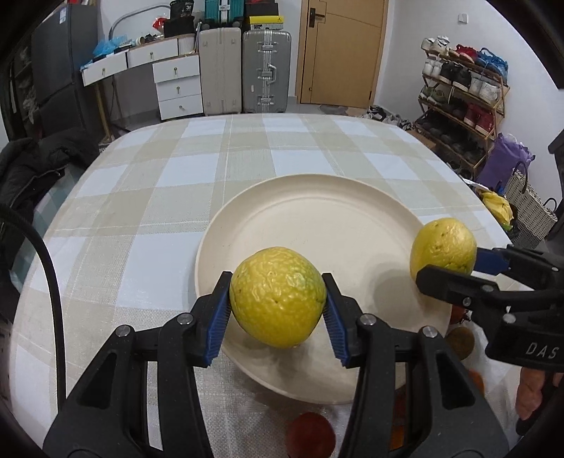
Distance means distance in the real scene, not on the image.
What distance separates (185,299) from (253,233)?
0.301 ft

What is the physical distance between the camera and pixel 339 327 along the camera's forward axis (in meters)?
0.074

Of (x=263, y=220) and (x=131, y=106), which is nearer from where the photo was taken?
(x=263, y=220)

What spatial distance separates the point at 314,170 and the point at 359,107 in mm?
2725

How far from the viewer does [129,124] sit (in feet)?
6.036

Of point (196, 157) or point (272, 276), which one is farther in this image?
point (196, 157)

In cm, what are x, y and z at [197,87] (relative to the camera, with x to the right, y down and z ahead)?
(-68.5, -114.7, 152.6)

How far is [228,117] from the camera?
47.2cm

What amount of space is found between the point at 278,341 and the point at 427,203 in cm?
31.7

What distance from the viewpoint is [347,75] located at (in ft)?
6.821

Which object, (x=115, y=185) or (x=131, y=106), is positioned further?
(x=131, y=106)

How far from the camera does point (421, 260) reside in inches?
4.65

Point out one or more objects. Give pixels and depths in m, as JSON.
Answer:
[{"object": "yellow citrus", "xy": [277, 297], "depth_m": 0.089}]

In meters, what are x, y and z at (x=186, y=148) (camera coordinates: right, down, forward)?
(-0.164, -0.131, 0.355)

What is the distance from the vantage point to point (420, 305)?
0.521ft

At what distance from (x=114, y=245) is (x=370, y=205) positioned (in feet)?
1.003

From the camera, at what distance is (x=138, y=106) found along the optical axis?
1.730 metres

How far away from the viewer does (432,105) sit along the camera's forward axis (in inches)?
52.90
